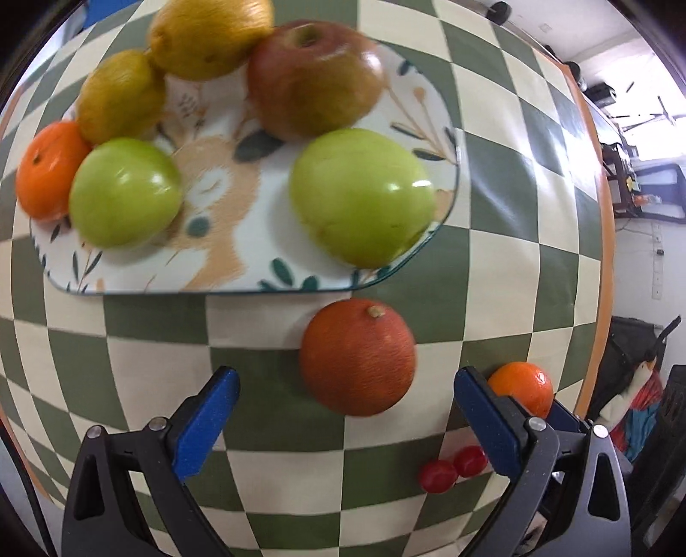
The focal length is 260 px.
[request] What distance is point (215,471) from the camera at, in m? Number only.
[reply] 0.134
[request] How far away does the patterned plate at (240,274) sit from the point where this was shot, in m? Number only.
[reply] 0.107
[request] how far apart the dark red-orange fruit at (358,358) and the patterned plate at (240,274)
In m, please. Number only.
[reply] 0.061
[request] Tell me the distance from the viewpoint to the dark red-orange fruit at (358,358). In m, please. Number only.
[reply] 0.095
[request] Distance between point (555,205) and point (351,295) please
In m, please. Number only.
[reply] 0.205
